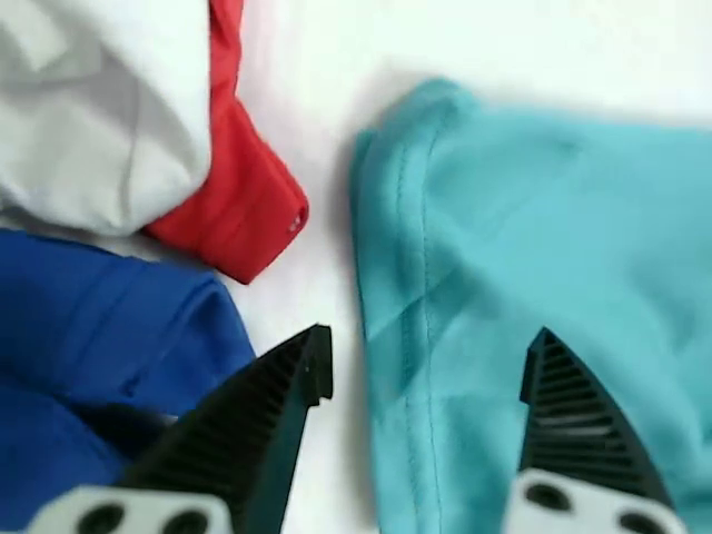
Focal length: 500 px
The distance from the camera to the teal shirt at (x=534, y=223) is 149 mm.
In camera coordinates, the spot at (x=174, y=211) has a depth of 126 mm.
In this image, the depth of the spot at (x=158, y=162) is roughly 112 mm.
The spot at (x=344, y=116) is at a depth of 145 mm.
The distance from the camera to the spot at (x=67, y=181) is 113 mm.
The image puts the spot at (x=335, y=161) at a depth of 147 mm.
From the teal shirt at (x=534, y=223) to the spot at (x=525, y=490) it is 91 mm.
